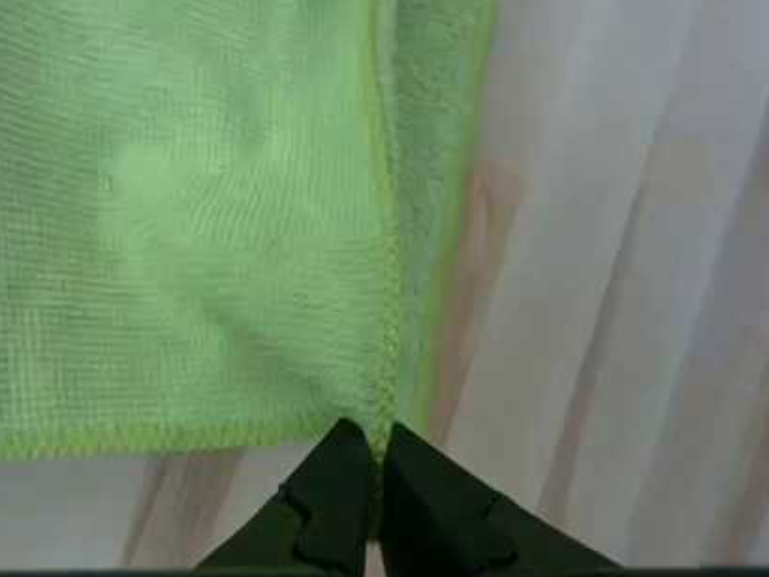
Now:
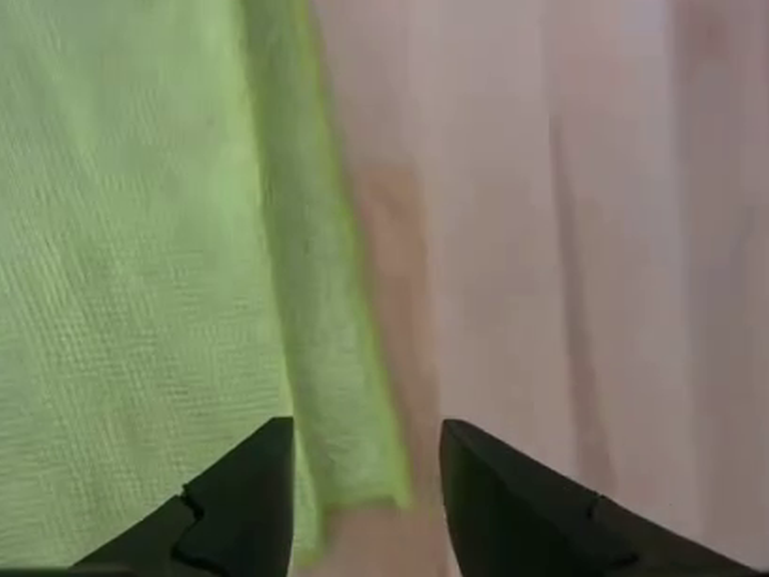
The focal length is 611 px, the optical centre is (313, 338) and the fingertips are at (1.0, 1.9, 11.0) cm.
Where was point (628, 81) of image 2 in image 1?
[707, 183]
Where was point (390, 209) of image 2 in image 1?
[488, 211]
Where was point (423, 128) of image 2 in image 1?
[542, 150]
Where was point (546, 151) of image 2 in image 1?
[625, 213]
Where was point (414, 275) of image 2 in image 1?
[487, 271]
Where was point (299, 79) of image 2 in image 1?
[464, 66]
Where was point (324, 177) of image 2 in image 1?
[451, 163]
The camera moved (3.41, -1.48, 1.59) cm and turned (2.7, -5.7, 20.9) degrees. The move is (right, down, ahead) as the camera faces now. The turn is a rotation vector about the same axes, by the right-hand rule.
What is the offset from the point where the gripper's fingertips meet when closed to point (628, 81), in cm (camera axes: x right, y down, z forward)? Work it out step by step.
Match in image 1: (707, 183)
Lens distortion: small
Corrected for the turn = (707, 183) rotated by (-2.7, 5.7, -20.9) degrees = (707, 56)
Shift in x = 707 − 628 = 79 px
Pixels from centre = 707 − 313 = 394 px
Depth = (focal length × move right − pixels from centre × move ahead) / shift = (611 × 3.41 − 394 × 1.59) / 79 = (2083.51 − 626.46) / 79 = 1457.05 / 79 = 18.4 cm
Right of the camera = (x − centre x) × depth / focal length = (628 − 313) × 18.4 / 611 = 9.5 cm
Down from the camera = (y − centre y) × depth / focal length = (81 − 338) × 18.4 / 611 = -7.7 cm
Offset = (right, down, depth) − fingertips = (9.5, -7.7, 18.4) − (1.0, 1.9, 11.0) = (8.5, -9.6, 7.4) cm
Between the fingers? no
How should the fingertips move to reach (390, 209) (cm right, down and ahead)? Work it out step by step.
Match in image 1: (488, 211)
Lens distortion: small
Corrected for the turn = (488, 211) rotated by (-2.7, 5.7, -20.9) degrees = (499, 171)
Shift in x = 499 − 390 = 109 px
Pixels from centre = 499 − 313 = 186 px
Depth = (focal length × move right − pixels from centre × move ahead) / shift = (611 × 3.41 − 186 × 1.59) / 109 = (2083.51 − 295.74) / 109 = 1787.77 / 109 = 16.4 cm
Right of the camera = (x − centre x) × depth / focal length = (390 − 313) × 16.4 / 611 = 2.1 cm
Down from the camera = (y − centre y) × depth / focal length = (209 − 338) × 16.4 / 611 = -3.5 cm
Offset = (right, down, depth) − fingertips = (2.1, -3.5, 16.4) − (1.0, 1.9, 11.0) = (1.1, -5.4, 5.4) cm
Between the fingers? no
